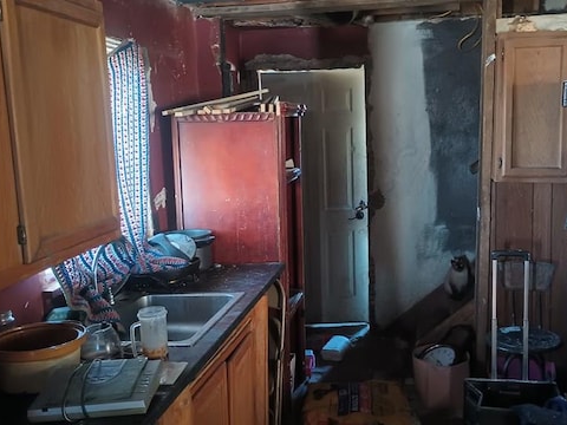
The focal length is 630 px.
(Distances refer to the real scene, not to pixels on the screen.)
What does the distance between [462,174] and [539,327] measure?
1119 mm

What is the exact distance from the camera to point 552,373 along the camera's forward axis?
3.16 m

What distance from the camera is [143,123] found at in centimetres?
272

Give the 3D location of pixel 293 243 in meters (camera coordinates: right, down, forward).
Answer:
(0.06, 0.17, 3.51)

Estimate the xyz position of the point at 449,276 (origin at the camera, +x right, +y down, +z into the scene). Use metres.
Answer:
(1.07, 0.42, 4.02)

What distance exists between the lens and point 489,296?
336cm

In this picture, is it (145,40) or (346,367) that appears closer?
(145,40)

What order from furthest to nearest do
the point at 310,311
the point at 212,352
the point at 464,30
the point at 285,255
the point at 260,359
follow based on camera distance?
the point at 310,311 > the point at 464,30 > the point at 285,255 > the point at 260,359 > the point at 212,352

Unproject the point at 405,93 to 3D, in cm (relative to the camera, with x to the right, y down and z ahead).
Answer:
(80, -77, 405)

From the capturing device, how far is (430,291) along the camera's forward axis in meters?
4.21

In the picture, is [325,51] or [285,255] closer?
[285,255]

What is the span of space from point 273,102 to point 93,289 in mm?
1299

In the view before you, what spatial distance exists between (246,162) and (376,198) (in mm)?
1466

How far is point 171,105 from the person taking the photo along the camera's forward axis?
10.2 feet

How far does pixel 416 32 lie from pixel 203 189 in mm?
1852

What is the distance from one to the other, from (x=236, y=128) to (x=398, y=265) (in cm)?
179

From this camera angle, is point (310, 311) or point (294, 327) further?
point (310, 311)

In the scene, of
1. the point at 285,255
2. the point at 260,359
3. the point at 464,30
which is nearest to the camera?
the point at 260,359

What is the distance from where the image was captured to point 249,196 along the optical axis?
3005 mm

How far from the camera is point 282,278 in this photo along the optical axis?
3070 mm

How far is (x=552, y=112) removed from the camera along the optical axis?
3.06 m

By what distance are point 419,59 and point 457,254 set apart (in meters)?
1.30

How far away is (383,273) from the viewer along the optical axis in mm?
4288
